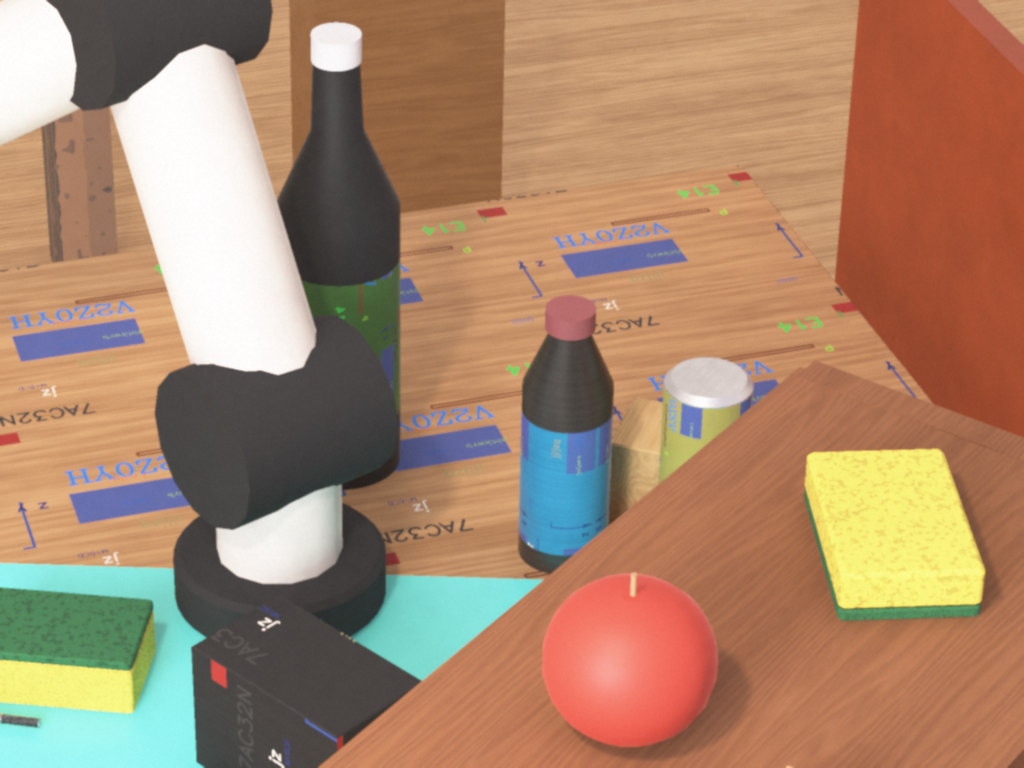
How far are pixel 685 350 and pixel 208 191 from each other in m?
0.479

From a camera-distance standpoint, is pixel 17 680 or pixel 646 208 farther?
pixel 646 208

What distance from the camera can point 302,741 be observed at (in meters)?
1.642

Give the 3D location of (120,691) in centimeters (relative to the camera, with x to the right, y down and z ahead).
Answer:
(-22.2, 17.4, 175.1)

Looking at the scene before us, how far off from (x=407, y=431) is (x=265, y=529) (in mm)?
243

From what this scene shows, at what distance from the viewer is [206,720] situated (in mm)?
1700

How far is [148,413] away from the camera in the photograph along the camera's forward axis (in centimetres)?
202.7

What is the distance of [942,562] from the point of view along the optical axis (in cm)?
134.2

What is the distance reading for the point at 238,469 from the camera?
1736 mm

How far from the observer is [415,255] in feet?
7.243

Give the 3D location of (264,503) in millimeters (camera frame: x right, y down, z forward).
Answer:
(-140, 68, 1751)

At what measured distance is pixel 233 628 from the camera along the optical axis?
1695 mm

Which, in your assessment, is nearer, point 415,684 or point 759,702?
point 759,702

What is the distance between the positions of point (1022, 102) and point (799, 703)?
2.833ft

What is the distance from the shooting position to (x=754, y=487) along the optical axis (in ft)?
4.699

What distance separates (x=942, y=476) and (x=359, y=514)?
0.555 m

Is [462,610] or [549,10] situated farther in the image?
[549,10]
